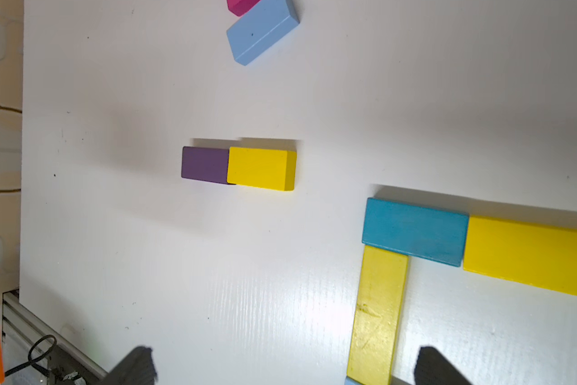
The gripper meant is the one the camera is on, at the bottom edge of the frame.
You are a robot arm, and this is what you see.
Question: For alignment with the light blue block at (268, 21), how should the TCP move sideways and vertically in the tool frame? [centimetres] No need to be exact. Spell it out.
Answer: Left: one centimetre, then up: ten centimetres.

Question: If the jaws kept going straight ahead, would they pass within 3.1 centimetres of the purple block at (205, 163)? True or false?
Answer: False.

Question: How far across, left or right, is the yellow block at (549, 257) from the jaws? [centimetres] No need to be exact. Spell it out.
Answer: Right: fourteen centimetres.

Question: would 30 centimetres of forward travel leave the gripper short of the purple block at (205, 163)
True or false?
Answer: False.

